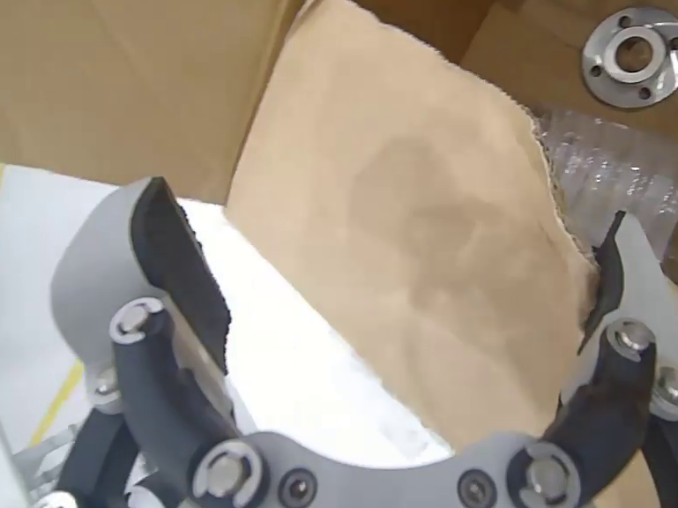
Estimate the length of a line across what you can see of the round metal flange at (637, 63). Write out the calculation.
Physical size ≈ 5.8 cm
Edge pixels: (637, 7), (637, 108)
Size in pixels = 108 − 7 = 101 px
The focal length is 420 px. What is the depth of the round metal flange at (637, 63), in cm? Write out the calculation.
Depth = focal length × physical size ÷ size in pixels = 420 × 5.8 ÷ 101 = 24.1 cm
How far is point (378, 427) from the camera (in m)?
0.397
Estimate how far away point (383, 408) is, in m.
0.389
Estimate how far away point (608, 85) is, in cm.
24.9
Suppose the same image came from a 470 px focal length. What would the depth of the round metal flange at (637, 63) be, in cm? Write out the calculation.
Depth = focal length × physical size ÷ size in pixels = 470 × 5.8 ÷ 101 = 27.0 cm
